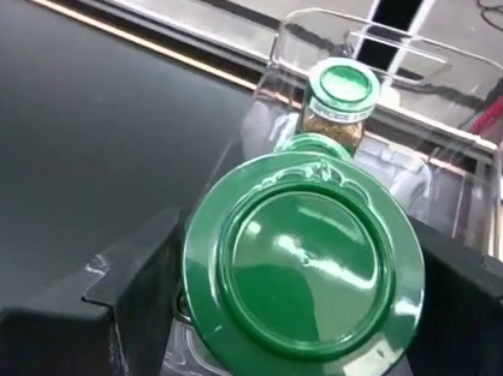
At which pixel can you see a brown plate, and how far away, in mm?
can't see any brown plate
How long is a straight line from the fingertips to the green lid located at (305, 252) in mm? Number only.
35
